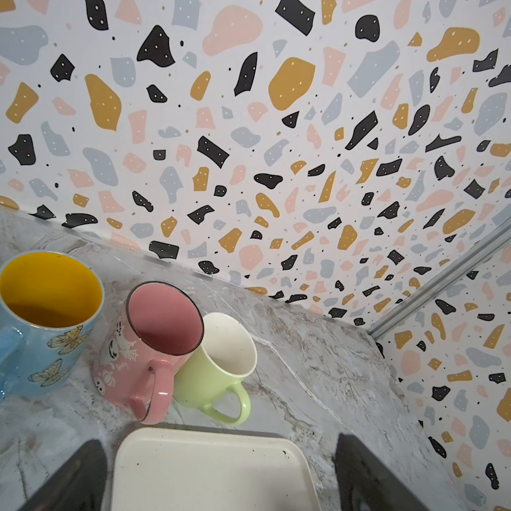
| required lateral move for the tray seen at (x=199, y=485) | left |
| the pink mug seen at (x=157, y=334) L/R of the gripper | left |
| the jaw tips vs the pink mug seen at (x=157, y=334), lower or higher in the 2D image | lower |
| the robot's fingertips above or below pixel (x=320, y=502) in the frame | above |
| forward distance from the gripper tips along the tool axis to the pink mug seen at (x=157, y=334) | 24cm |
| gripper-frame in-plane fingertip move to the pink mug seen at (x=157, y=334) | left 8cm, then down 13cm |
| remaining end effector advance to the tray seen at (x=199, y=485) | 15cm |
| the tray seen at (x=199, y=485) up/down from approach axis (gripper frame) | down 25cm |
